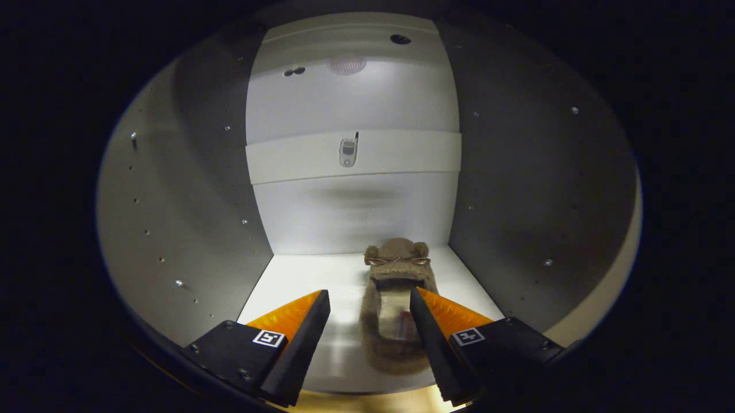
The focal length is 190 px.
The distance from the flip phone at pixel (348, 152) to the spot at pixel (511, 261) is 27.6 cm.
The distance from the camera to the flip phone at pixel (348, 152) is 26.1 cm.
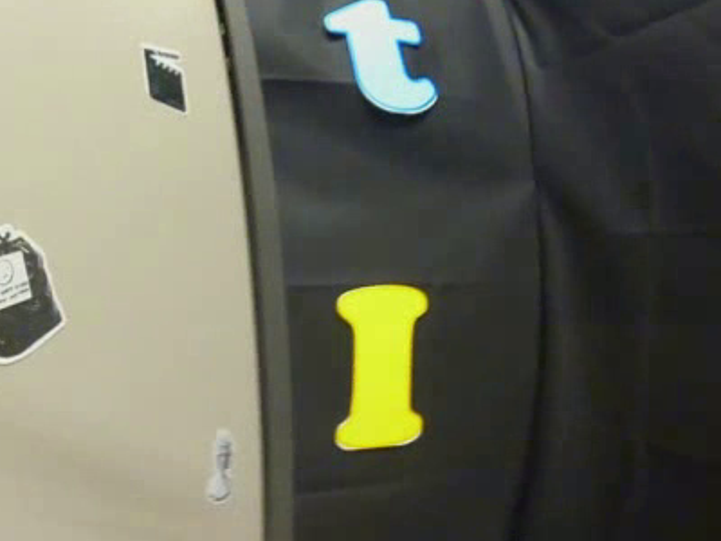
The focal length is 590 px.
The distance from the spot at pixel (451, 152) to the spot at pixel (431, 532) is 73.5 cm.
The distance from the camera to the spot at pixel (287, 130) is 91.4 cm.
